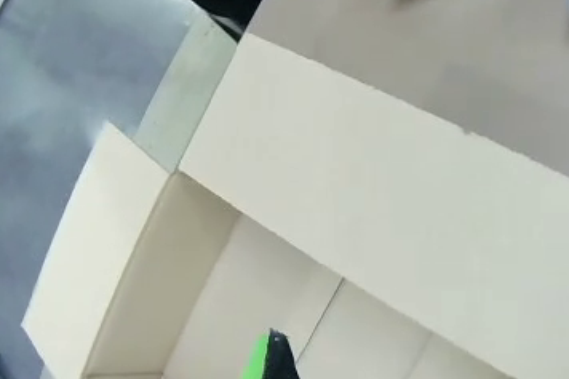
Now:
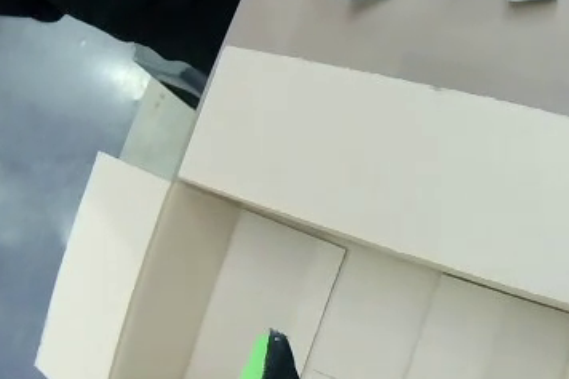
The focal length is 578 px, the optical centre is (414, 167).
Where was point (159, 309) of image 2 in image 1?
[147, 296]
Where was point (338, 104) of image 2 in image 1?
[354, 126]
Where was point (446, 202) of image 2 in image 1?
[453, 265]
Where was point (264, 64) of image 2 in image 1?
[283, 63]
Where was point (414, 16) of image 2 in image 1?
[464, 20]
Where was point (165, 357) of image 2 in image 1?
[150, 341]
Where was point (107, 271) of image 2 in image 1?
[98, 251]
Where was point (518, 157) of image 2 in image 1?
[542, 232]
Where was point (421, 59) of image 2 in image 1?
[463, 71]
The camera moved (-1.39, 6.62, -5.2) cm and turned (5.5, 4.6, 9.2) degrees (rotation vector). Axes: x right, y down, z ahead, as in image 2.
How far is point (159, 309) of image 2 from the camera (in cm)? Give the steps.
Match in image 1: (147, 296)
Lens distortion: too large to triangulate
Estimated depth ~ 48.2 cm
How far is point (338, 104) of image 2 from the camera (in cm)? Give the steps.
Match in image 1: (354, 126)
Lens distortion: small
With the camera's turn undone = (354, 126) rotated by (-5.5, -4.6, -9.2) degrees = (305, 195)
Shift in y = 195 - 104 = 91 px
Pixels from centre = 195 - 167 = 28 px
Depth = (focal length * move down - pixels from centre * move ahead) / shift = (578 * 6.62 - 28 * (-5.2)) / 91 = (3826.36 - (-145.6)) / 91 = 3971.96 / 91 = 43.6 cm
